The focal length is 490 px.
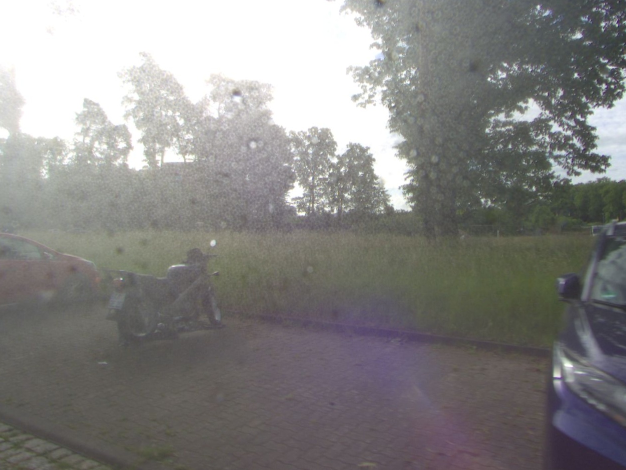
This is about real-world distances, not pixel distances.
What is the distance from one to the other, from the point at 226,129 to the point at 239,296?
49.0 metres

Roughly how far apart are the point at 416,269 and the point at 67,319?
6.00 m

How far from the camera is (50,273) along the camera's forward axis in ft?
29.8

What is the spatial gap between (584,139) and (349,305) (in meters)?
22.5

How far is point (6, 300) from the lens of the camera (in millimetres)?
8419

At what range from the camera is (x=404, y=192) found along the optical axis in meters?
28.8

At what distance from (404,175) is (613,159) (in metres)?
10.8

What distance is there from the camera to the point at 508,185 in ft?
88.6

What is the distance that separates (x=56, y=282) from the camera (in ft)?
30.2

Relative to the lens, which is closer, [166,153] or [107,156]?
[166,153]

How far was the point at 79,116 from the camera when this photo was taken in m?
77.5

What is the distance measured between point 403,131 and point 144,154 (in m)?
39.7

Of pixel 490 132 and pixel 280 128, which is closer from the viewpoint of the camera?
pixel 490 132

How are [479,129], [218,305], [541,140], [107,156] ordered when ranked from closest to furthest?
[218,305]
[479,129]
[541,140]
[107,156]

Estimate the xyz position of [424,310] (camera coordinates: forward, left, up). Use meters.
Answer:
(7.18, -1.60, -1.04)

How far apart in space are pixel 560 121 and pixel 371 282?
2229 cm

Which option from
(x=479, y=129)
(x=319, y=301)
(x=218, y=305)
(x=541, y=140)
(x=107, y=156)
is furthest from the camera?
(x=107, y=156)

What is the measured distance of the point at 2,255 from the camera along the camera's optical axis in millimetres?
8773

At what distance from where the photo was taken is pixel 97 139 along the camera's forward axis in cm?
7674

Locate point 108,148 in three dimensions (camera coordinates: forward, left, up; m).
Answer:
(74.51, 31.83, 12.85)

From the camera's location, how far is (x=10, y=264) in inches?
333

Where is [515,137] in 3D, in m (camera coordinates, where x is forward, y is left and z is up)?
(27.83, -11.30, 5.27)

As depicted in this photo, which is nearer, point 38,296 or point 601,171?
point 38,296
